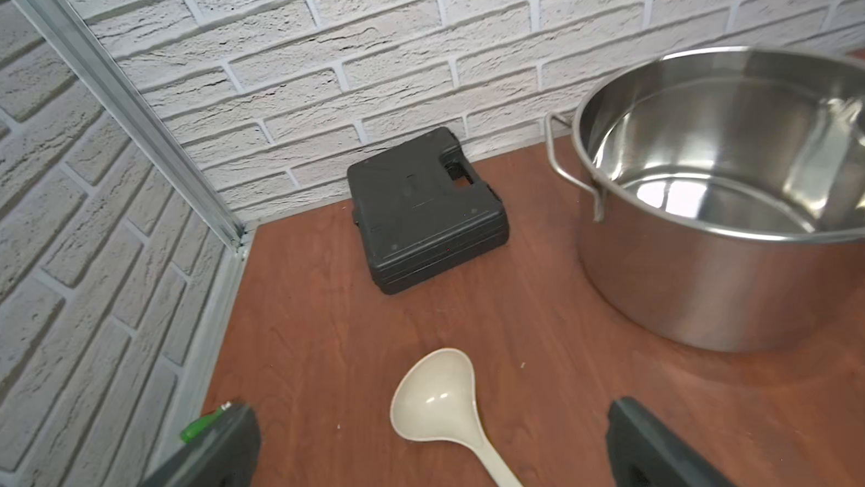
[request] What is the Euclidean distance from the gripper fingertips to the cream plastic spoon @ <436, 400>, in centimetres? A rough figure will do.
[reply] 31 centimeters.
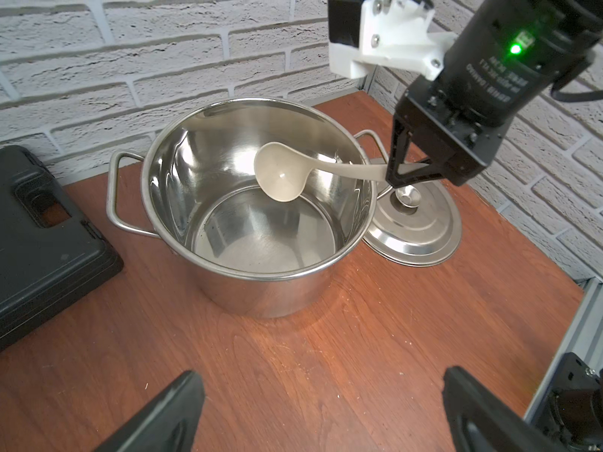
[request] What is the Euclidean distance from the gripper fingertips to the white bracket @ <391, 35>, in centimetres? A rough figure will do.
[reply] 20 centimeters.
